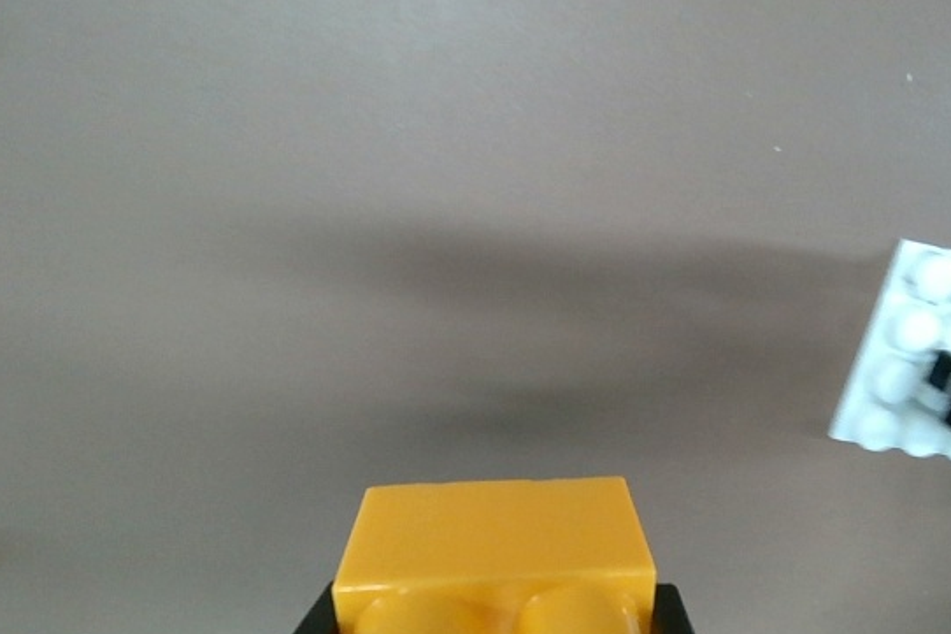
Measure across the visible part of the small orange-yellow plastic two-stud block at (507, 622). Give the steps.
Physical span: about 6.1 cm
Edges: (342, 628), (650, 618)
Span in the image = sqrt((650 - 342)^2 + (628 - 618)^2) = 308 px
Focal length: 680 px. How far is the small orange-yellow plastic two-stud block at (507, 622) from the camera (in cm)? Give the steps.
Depth = focal length * physical span / span in the image = 680 * 6.1 / 308 = 13.5 cm
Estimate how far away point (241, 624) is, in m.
0.42
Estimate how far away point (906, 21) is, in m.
0.35
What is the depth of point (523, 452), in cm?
40.7
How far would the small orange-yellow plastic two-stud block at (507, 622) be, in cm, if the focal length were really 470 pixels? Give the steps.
Depth = focal length * physical span / span in the image = 470 * 6.1 / 308 = 9.3 cm
